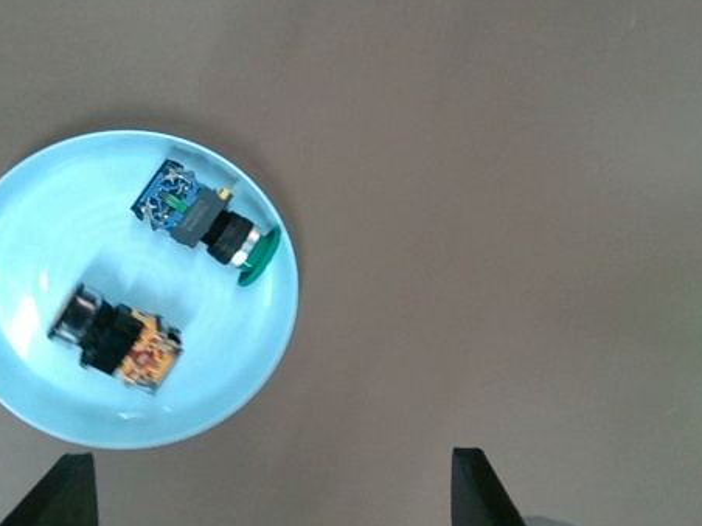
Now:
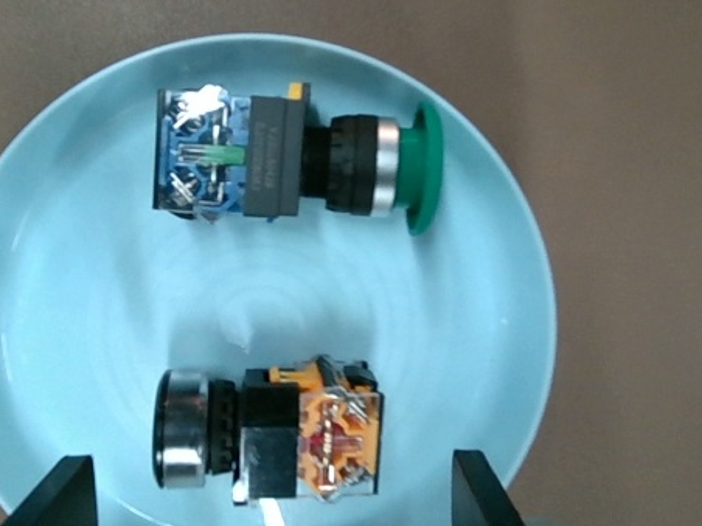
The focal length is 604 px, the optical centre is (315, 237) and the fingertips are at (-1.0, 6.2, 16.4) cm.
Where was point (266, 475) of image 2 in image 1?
[105, 358]
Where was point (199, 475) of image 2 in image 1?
[72, 344]
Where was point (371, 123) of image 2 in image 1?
[249, 226]
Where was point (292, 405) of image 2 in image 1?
[136, 331]
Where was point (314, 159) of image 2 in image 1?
[215, 226]
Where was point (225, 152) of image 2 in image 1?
[178, 203]
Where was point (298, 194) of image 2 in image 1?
[199, 239]
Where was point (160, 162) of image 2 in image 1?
[146, 191]
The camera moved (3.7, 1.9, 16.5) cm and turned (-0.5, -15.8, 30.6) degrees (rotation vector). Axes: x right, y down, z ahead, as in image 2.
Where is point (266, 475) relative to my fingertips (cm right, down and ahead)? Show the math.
In image 1: (105, 358)
Lens distortion: small
With the camera's turn undone = (105, 358) rotated by (0.5, 15.8, -30.6) degrees = (356, 392)
Disparity in x = 356 - 266 = 90 px
Pixels from centre = 356 - 315 = 41 px
Depth = (focal length * move right - pixels from centre * move ahead) / disparity = (604 * 3.7 - 41 * 16.5) / 90 = (2234.8 - 676.5) / 90 = 1558.3 / 90 = 17.3 cm
Right of the camera = (x - centre x) * depth / focal length = (266 - 315) * 17.3 / 604 = -1.4 cm
Down from the camera = (y - centre y) * depth / focal length = (475 - 237) * 17.3 / 604 = 6.8 cm
Offset = (right, down, depth) - fingertips = (-1.4, 6.8, 17.3) - (-1.0, 6.2, 16.4) = (-0.4, 0.6, 0.9) cm
Between the fingers? maybe
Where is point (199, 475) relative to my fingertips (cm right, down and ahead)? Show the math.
In image 1: (72, 344)
Lens distortion: small
With the camera's turn undone = (72, 344) rotated by (0.5, 15.8, -30.6) degrees = (323, 394)
Disparity in x = 323 - 199 = 124 px
Pixels from centre = 323 - 315 = 8 px
Depth = (focal length * move right - pixels from centre * move ahead) / disparity = (604 * 3.7 - 8 * 16.5) / 124 = (2234.8 - 132) / 124 = 2102.8 / 124 = 17.0 cm
Right of the camera = (x - centre x) * depth / focal length = (199 - 315) * 17.0 / 604 = -3.3 cm
Down from the camera = (y - centre y) * depth / focal length = (475 - 237) * 17.0 / 604 = 6.7 cm
Offset = (right, down, depth) - fingertips = (-3.3, 6.7, 17.0) - (-1.0, 6.2, 16.4) = (-2.3, 0.5, 0.6) cm
Between the fingers? maybe
